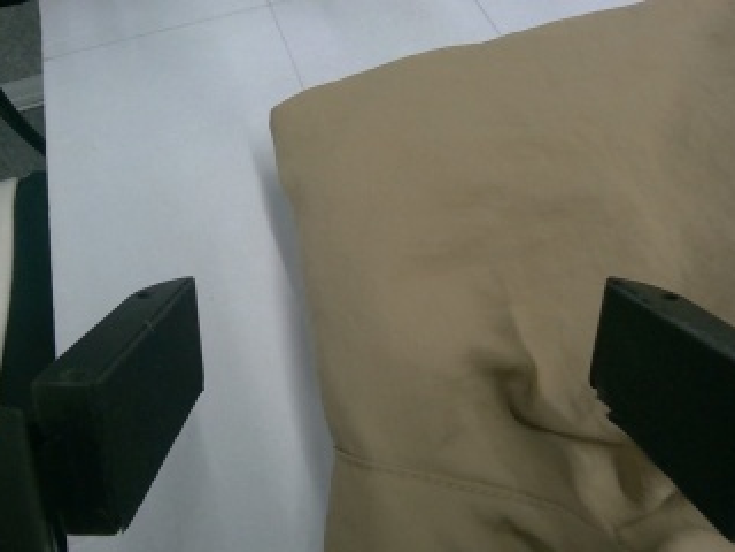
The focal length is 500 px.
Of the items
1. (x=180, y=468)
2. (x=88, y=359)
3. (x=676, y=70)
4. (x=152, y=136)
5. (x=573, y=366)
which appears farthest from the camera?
(x=152, y=136)

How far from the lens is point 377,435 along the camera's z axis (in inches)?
4.53

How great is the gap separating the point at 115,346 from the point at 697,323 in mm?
86

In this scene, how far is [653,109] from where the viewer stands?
16.3 cm

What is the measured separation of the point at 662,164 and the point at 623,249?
36 millimetres

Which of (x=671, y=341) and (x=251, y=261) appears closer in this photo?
(x=671, y=341)

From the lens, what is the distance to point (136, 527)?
0.14 m

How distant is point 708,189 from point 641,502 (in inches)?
3.54

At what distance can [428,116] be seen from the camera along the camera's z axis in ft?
0.50

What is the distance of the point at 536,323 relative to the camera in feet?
0.42

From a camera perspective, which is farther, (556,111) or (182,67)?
(182,67)

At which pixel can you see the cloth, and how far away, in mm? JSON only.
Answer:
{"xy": [556, 231], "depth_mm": 140}

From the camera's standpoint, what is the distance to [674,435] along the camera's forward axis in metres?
0.07

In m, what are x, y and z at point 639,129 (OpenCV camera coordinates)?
(0.085, -0.046, 0.158)

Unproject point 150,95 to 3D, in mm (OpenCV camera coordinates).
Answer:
(-94, -78, 211)

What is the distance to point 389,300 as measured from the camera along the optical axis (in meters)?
0.12

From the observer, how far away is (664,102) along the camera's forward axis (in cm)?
16.5

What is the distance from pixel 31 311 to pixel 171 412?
0.21m
